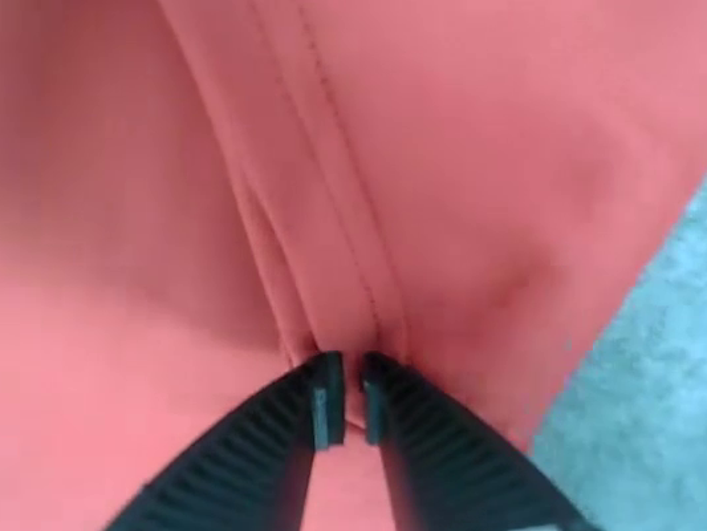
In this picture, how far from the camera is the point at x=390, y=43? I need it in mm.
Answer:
about 103 millimeters
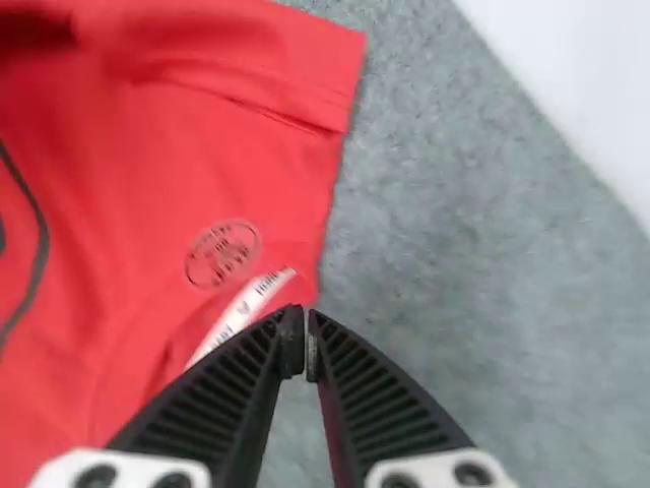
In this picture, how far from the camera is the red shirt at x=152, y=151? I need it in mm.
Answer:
about 193 millimeters
